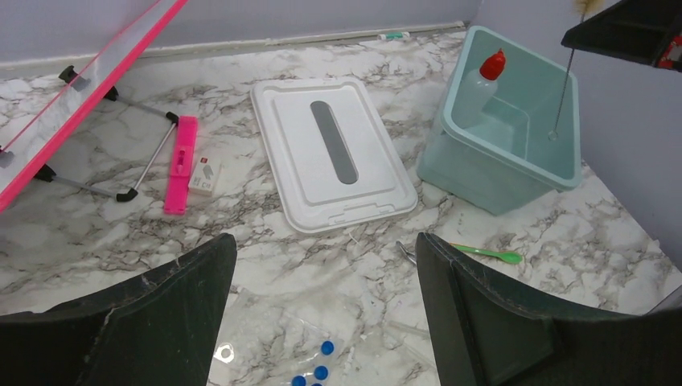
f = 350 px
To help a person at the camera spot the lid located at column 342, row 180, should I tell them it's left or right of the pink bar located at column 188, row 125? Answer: right
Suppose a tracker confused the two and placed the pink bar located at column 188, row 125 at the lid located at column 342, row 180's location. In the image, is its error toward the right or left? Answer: right
